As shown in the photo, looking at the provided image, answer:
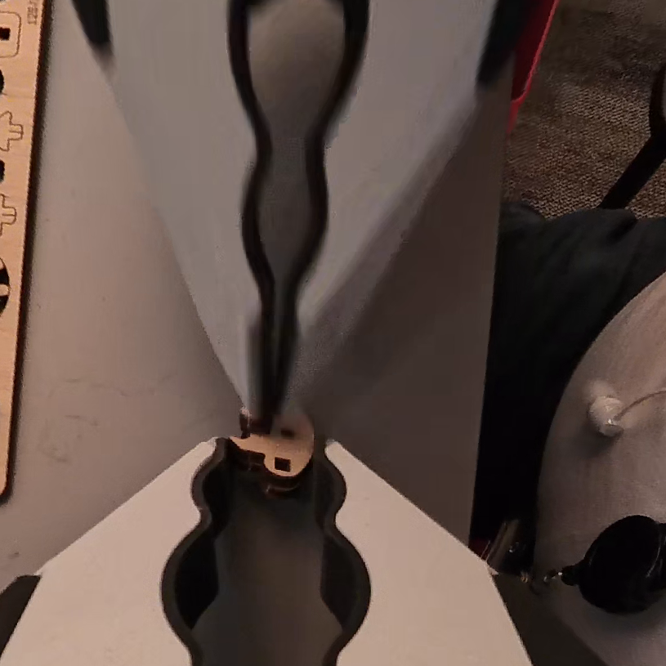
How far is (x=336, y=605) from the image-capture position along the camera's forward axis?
0.335ft

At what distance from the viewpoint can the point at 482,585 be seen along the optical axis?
8.8 cm

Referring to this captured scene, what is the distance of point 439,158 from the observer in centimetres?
12.3

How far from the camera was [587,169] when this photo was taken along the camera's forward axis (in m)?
1.249

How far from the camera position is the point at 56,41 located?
0.201 metres

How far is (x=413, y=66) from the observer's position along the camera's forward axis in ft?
0.384

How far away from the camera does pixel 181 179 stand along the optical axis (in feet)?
0.393

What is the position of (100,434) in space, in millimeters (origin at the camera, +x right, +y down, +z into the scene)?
(-54, 24, 148)

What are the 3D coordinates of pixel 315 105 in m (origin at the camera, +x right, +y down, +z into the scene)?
(-0.006, -0.059, 0.209)

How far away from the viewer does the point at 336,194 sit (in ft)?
0.395

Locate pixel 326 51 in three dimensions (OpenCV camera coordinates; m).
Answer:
(-0.004, -0.076, 0.220)

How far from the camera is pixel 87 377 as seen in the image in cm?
15.4
